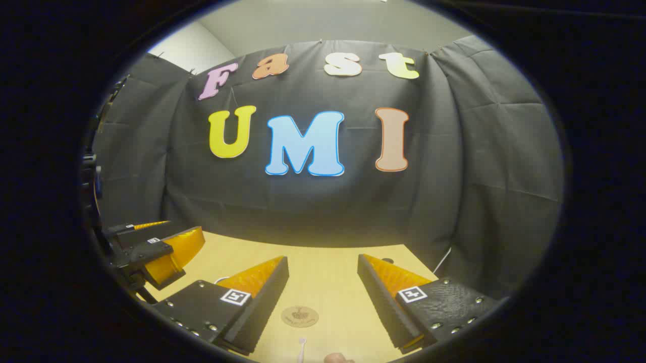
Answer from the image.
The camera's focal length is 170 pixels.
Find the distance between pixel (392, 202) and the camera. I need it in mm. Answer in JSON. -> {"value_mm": 649}
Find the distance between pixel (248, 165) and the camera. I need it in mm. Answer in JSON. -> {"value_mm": 750}
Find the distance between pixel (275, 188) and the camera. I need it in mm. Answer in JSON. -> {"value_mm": 735}
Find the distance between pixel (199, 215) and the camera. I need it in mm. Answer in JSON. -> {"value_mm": 758}
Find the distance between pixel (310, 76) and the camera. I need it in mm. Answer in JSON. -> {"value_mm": 665}
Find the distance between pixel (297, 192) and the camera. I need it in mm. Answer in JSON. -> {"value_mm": 714}
